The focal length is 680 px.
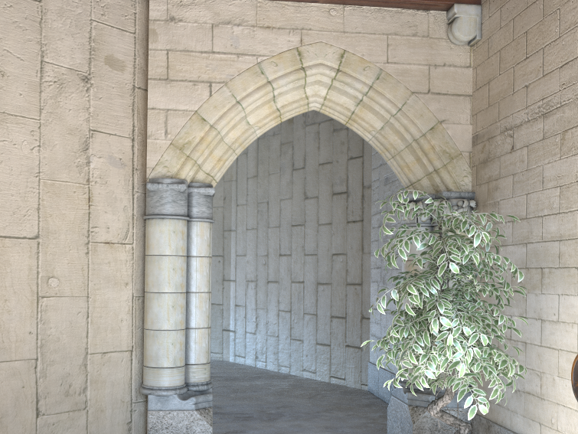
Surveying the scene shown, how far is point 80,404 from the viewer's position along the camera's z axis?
12.9 ft

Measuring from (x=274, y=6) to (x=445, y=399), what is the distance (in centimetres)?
267

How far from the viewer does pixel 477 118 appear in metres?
4.51

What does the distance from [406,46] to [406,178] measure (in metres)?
0.87

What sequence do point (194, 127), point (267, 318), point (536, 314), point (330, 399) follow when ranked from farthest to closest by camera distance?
1. point (267, 318)
2. point (330, 399)
3. point (194, 127)
4. point (536, 314)

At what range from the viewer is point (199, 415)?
162 inches

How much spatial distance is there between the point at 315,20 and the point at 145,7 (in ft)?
3.62

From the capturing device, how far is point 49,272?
152 inches

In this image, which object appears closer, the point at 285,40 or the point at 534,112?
the point at 534,112

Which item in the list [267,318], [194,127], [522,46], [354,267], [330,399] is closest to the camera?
[522,46]

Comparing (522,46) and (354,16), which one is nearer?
(522,46)

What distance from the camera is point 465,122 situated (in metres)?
4.58

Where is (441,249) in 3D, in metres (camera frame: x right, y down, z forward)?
(0.70, 0.15, 3.13)

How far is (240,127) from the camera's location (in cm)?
452

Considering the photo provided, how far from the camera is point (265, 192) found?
863 centimetres

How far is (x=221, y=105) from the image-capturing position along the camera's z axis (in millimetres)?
4360

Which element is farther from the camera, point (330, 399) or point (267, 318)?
point (267, 318)

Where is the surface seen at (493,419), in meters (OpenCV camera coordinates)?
(1.24, 1.23, 4.07)

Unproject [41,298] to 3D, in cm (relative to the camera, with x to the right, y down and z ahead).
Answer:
(-141, 46, 380)

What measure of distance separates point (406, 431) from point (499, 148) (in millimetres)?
1911

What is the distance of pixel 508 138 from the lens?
4.05 m

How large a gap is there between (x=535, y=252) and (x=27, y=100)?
9.57 feet

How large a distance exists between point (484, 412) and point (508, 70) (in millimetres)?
2109
